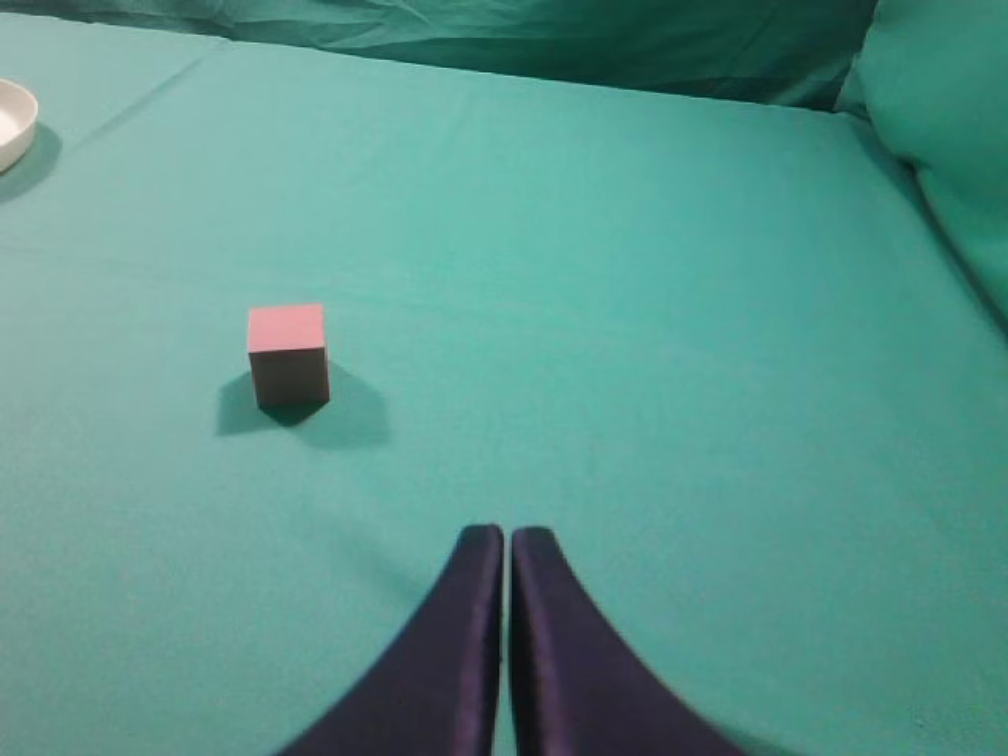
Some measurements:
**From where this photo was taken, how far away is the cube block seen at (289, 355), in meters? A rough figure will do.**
around 0.30 meters

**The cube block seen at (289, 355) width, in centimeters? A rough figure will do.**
around 3 centimeters

